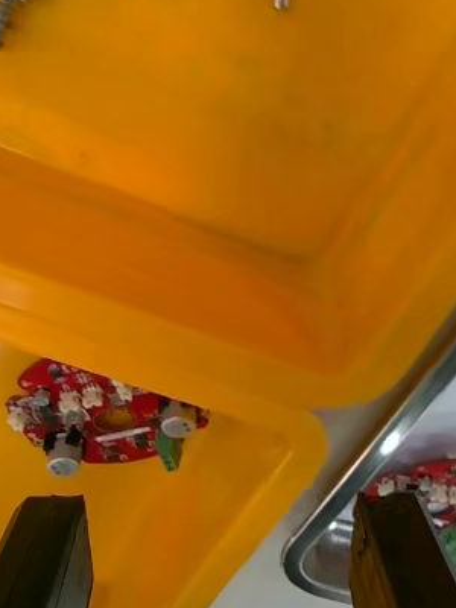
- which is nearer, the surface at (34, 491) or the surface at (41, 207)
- The surface at (41, 207)
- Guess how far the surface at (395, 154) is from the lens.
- ~228 mm
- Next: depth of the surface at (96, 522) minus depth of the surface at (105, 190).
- ~125 mm
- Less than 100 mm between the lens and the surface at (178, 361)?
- No
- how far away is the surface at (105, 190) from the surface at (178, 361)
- ~79 mm
